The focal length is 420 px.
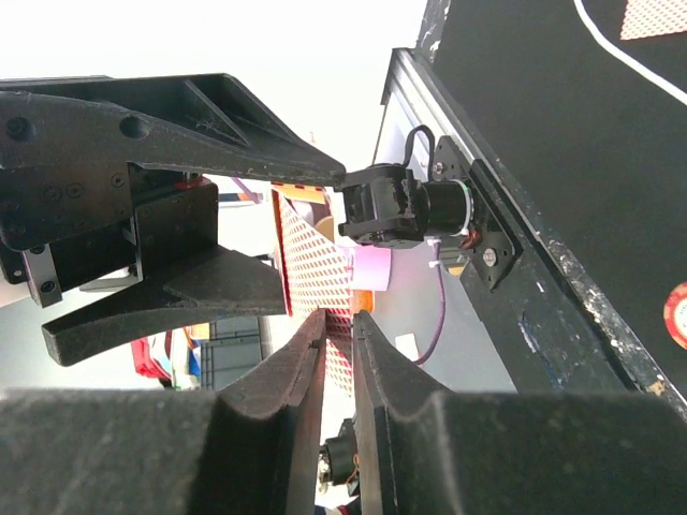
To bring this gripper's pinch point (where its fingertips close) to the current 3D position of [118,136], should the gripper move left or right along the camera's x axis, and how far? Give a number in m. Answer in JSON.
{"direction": "left", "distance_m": 0.077}

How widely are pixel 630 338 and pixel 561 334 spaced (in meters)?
0.067

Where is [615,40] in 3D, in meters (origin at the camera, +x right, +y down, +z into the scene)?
(0.187, -0.153, 0.286)

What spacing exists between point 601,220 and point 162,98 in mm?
302

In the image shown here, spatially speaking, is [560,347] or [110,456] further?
[560,347]

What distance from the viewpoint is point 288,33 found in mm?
589

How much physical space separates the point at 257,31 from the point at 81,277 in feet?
1.636

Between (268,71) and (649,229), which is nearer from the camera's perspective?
(649,229)

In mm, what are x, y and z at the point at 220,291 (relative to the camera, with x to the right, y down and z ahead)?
(-61, 15, 209)

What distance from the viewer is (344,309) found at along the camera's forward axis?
0.136 m

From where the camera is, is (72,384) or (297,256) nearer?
(297,256)

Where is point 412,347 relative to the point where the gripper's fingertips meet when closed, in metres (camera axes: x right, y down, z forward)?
(0.114, 0.120, 0.540)

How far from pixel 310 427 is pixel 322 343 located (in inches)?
1.27

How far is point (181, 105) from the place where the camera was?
7.09 inches

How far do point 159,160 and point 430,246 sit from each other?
48.1 centimetres

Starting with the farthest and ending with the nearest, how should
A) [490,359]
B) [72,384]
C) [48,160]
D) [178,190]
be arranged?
[72,384] → [490,359] → [178,190] → [48,160]

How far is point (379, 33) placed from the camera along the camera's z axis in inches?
24.30

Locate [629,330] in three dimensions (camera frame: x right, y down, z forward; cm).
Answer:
(20.4, 4.9, 29.7)

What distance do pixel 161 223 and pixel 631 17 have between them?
32.0 cm

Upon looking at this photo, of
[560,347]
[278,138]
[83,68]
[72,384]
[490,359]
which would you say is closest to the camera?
[278,138]

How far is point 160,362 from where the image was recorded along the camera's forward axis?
238.4 cm

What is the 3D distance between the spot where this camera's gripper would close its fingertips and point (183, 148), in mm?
84

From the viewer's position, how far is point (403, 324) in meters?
0.725

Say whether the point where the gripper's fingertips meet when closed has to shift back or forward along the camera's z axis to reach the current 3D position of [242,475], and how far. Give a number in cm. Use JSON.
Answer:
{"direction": "back", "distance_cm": 10.3}

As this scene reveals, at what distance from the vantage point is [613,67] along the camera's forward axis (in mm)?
290

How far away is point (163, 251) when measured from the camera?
21.7 cm

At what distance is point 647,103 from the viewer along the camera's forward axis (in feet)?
0.879
